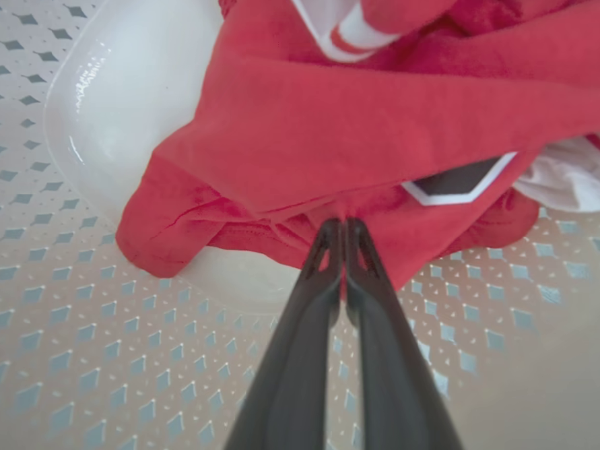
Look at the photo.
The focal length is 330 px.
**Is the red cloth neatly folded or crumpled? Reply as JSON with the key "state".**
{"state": "crumpled"}

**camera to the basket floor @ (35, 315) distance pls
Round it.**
The range from the camera to the basket floor @ (35, 315) is 0.14 m.

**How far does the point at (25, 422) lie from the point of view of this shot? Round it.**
From where the picture was taken, the point at (25, 422) is about 0.11 m away.

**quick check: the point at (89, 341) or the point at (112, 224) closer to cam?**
When the point at (89, 341) and the point at (112, 224) are compared by distance to the camera, the closer is the point at (89, 341).

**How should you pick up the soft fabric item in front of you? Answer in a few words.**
Pinch a raised fold and lift

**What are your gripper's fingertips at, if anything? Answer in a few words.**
The red fabric

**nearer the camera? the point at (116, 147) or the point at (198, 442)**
Of the point at (116, 147) and the point at (198, 442), nearest the camera position is the point at (198, 442).

